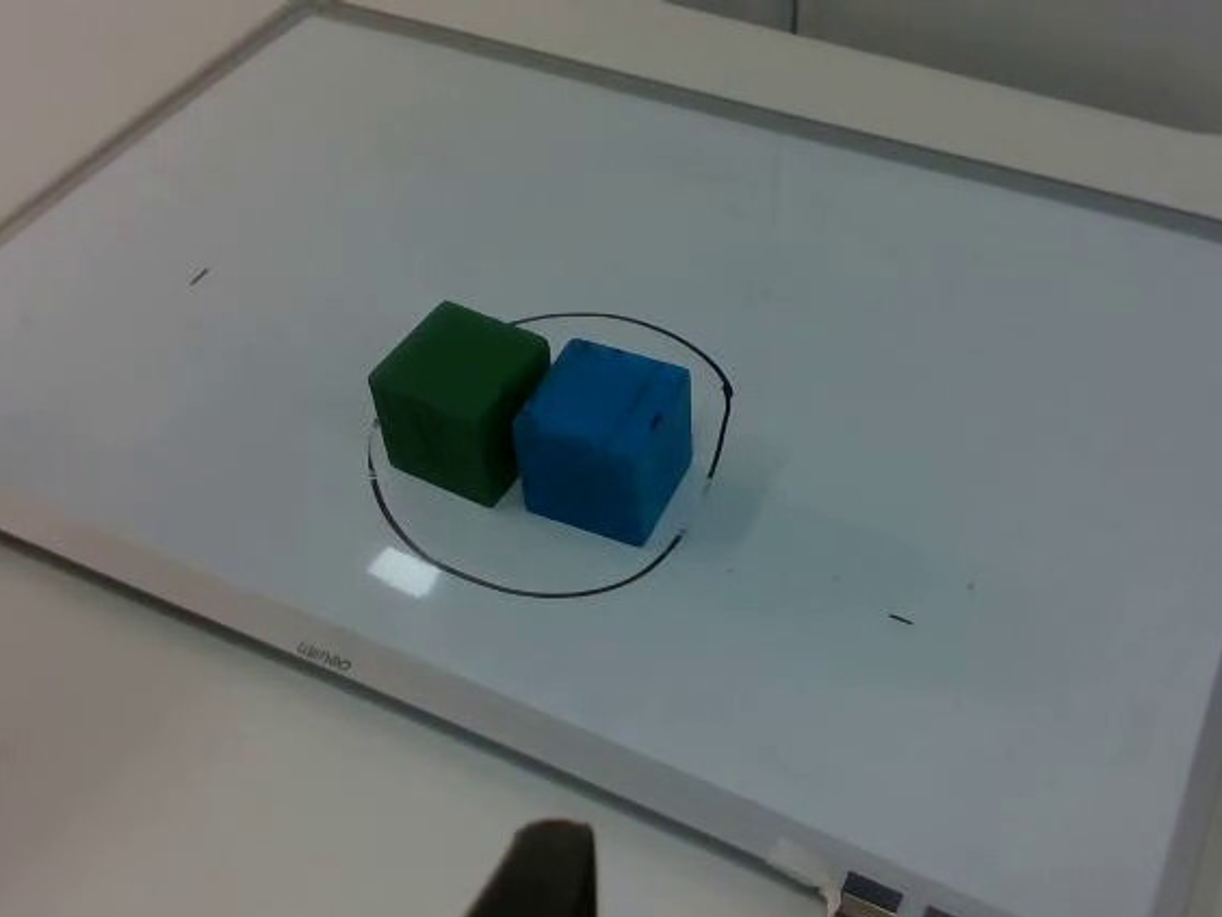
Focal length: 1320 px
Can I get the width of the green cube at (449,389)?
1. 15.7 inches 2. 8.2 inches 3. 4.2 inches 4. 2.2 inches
4.
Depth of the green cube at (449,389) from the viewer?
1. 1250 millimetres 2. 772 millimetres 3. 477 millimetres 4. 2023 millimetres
3.
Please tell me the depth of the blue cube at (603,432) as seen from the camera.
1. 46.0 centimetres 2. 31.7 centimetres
1.
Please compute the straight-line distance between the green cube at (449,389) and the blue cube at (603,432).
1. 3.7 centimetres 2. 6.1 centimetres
2.
